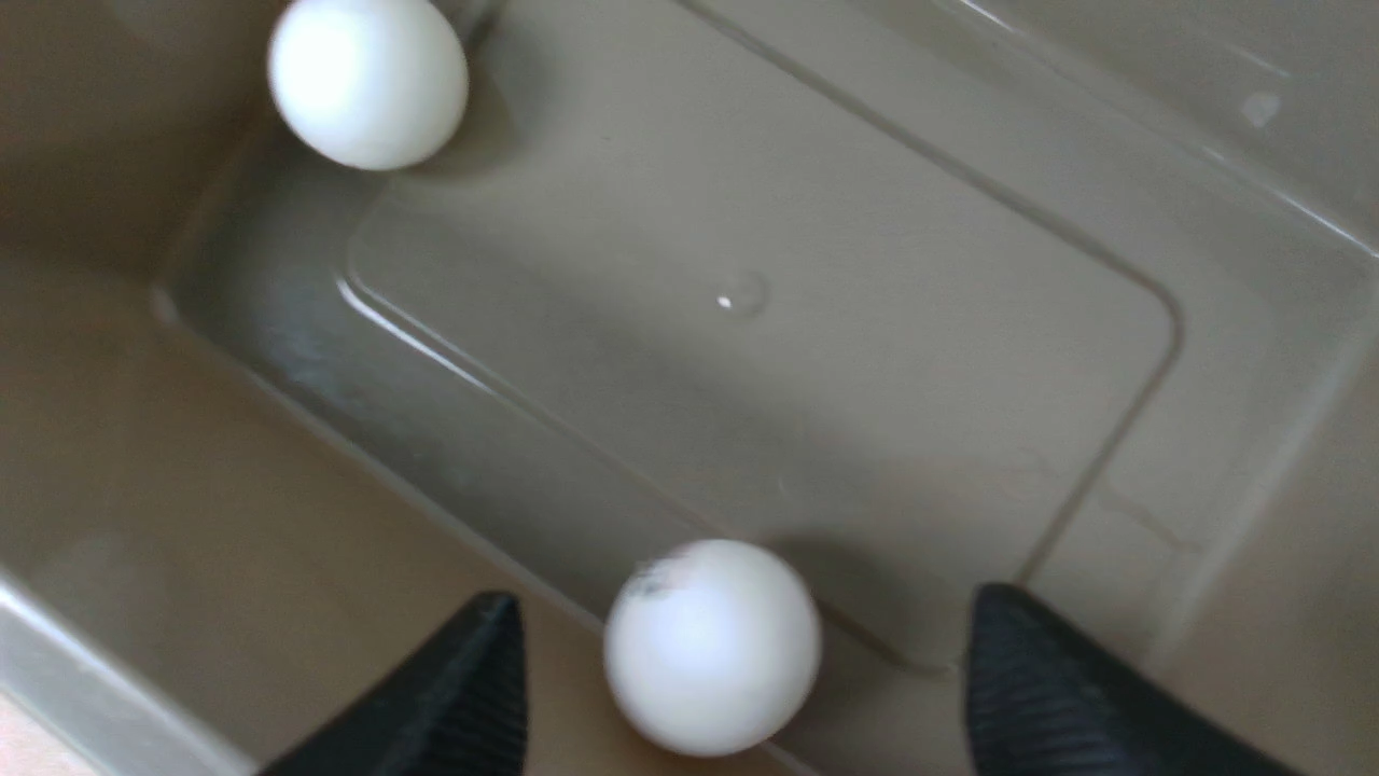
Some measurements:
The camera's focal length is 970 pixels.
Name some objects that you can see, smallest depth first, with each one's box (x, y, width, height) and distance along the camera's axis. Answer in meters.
- white ball: [604, 540, 217, 217], 0.176 m
- white ball: [269, 0, 200, 170], 0.202 m

